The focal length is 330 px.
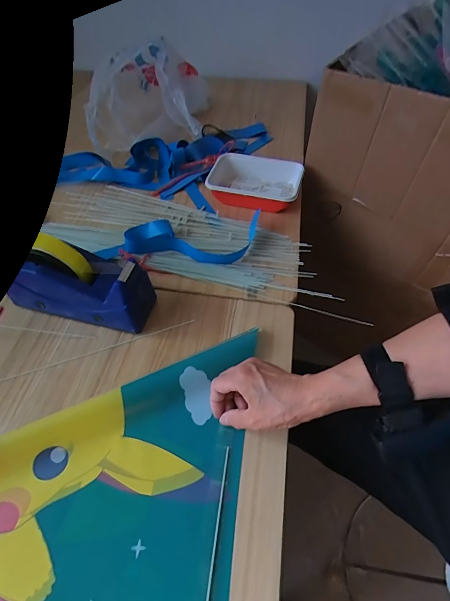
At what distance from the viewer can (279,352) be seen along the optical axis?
0.446m

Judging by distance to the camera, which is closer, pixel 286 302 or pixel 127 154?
pixel 286 302

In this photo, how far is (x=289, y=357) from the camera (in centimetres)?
44.6

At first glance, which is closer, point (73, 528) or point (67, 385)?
point (73, 528)

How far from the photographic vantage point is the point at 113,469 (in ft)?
1.196

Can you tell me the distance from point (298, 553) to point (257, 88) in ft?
3.635

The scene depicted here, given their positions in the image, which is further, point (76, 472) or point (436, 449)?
point (76, 472)

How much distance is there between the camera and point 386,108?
19.97 inches

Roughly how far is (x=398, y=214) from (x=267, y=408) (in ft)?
1.437

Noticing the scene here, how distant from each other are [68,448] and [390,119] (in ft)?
2.121

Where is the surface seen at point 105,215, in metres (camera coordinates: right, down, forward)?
(-0.223, -0.158, 0.617)

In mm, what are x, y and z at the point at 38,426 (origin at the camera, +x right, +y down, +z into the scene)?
(-212, 144, 378)

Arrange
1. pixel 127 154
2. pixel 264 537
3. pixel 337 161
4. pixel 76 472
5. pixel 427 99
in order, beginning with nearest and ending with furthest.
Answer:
1. pixel 264 537
2. pixel 76 472
3. pixel 427 99
4. pixel 337 161
5. pixel 127 154

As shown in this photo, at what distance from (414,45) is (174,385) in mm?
599

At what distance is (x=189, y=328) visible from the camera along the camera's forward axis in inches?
18.57

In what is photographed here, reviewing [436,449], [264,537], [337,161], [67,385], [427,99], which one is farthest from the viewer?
[337,161]

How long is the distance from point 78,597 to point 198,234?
479 mm

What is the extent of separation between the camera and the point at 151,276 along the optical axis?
1.720 ft

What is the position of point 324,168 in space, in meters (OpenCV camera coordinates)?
(0.191, -0.253, 0.635)

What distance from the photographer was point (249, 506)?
342 mm

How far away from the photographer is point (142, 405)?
15.55 inches

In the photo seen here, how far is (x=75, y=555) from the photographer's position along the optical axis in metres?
0.323

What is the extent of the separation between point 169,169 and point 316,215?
1.039 feet
